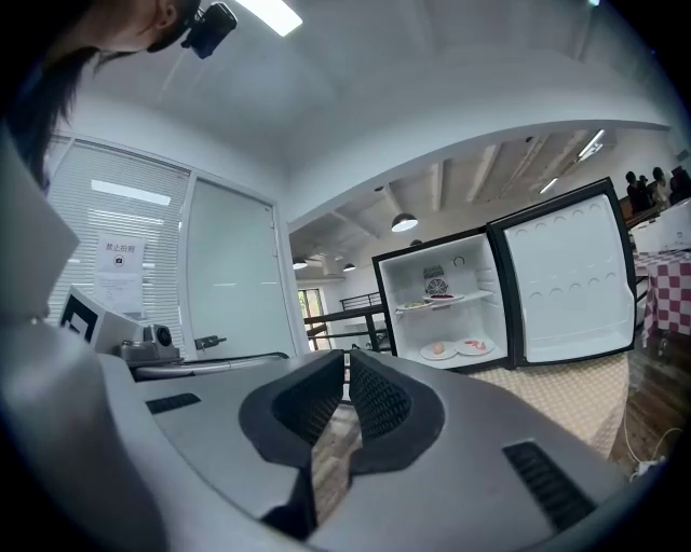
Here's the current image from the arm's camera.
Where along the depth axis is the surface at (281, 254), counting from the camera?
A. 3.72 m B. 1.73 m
B
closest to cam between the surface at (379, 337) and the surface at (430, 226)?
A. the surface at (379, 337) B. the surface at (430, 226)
A
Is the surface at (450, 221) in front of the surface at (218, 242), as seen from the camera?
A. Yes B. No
B
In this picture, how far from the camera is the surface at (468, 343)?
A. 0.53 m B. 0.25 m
A
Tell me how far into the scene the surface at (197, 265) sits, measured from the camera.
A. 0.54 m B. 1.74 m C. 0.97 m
C
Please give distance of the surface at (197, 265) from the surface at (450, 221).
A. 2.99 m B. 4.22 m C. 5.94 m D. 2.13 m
C
